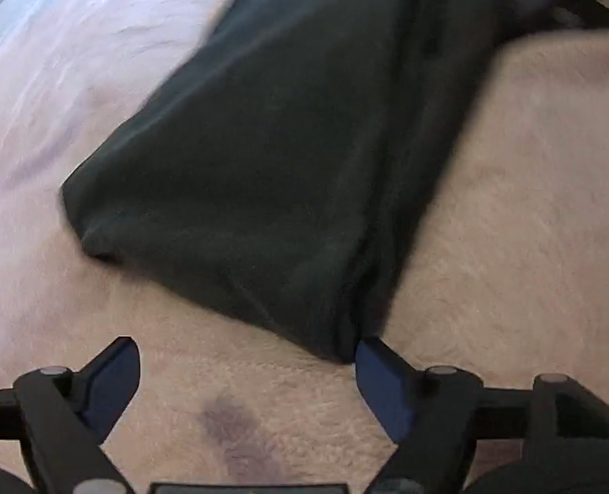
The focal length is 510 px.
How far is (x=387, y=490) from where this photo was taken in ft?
0.213

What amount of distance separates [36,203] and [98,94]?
0.114 metres

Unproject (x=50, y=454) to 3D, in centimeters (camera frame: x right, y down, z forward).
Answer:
(-3.8, 3.2, 6.7)

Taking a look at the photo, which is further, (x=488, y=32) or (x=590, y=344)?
(x=488, y=32)

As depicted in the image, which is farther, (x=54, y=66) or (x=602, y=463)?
(x=54, y=66)

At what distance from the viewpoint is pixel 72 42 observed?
51.8cm

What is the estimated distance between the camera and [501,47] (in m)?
0.198

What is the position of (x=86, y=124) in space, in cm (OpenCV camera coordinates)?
(-17.8, -10.1, 38.6)

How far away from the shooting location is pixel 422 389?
0.102 metres

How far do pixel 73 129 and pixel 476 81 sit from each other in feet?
1.096

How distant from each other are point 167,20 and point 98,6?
0.200 metres

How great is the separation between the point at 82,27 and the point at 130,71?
209mm

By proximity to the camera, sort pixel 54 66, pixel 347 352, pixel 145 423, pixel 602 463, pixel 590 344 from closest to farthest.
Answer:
pixel 602 463
pixel 590 344
pixel 347 352
pixel 145 423
pixel 54 66

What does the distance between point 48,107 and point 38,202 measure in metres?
0.143

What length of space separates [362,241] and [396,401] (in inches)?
3.08

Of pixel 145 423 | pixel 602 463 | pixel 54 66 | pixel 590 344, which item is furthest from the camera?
pixel 54 66

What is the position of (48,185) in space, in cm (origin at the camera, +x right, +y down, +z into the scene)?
(-19.9, -4.8, 36.3)

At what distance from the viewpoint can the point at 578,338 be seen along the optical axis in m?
0.135

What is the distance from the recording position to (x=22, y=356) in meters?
0.272

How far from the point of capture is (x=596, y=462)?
6.2 cm

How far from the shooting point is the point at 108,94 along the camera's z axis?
0.394 metres

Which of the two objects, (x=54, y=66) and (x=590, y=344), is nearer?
(x=590, y=344)

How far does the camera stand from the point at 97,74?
429mm
